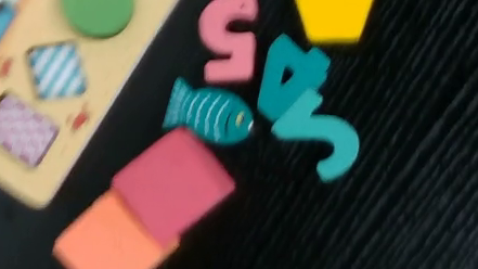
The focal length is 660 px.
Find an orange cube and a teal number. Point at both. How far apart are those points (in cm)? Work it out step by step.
Orange cube: pixel (111, 248), depth ≈ 29.9 cm
Teal number: pixel (305, 107), depth ≈ 30.2 cm
Difference in the image plane ≈ 10.9 cm
Depth difference = 30.2 − 29.9 = 0.3 cm
Straight-line distance = √(difference in the image plane² + depth difference²) = √(10.9² + 0.3²) = 10.9 cm
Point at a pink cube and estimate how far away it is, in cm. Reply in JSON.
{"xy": [172, 184], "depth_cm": 29.6}
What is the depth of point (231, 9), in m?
0.306
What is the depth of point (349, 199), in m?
0.298
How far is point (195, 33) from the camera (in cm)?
32.0
